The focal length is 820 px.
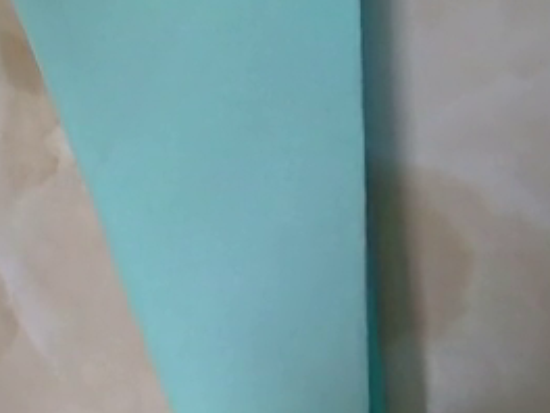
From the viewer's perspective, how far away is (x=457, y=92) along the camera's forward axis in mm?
77

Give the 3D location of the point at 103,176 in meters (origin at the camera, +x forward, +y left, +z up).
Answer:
(0.106, 0.022, 0.004)

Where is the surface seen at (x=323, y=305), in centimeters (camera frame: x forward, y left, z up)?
(8.5, -0.5, -1.0)

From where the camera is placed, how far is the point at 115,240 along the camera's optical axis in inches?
4.16

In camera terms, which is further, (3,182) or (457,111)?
(3,182)

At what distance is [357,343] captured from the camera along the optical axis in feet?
0.273

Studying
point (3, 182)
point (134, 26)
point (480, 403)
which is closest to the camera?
point (480, 403)

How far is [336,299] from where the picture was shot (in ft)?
0.277

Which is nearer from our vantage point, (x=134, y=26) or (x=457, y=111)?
(x=457, y=111)

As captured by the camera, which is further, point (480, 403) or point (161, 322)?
point (161, 322)

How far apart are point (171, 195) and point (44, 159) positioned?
0.084ft

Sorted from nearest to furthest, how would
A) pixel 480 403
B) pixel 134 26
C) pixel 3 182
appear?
pixel 480 403 < pixel 134 26 < pixel 3 182

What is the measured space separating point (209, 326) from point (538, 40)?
48 mm

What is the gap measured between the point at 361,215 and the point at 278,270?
0.012 metres

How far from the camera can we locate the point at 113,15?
10.1 centimetres

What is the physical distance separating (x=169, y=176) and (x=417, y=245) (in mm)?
33

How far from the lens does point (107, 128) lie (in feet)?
0.342

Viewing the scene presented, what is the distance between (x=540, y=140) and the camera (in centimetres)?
7.2

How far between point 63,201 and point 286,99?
1.59 inches

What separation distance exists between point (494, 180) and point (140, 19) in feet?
0.153

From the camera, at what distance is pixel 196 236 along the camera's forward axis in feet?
0.314

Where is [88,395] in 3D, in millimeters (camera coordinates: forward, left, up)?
(112, 26, -26)

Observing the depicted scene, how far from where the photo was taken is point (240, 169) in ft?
0.298
